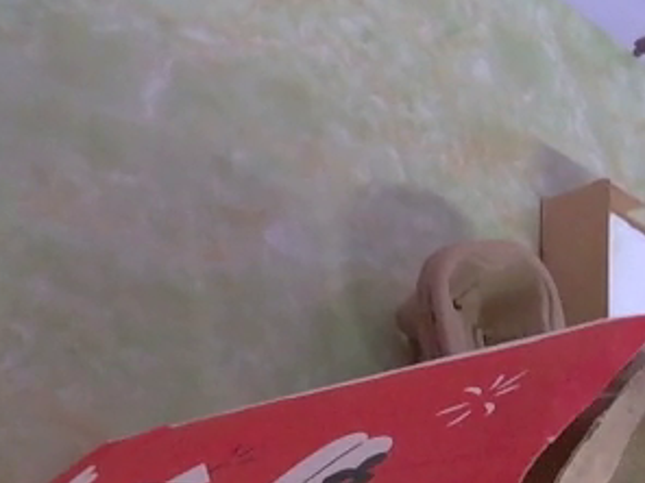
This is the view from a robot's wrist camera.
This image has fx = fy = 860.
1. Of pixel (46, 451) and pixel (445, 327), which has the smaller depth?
pixel (46, 451)
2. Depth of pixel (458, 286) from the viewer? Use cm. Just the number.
48.1
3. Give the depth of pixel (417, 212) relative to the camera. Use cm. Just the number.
54.9
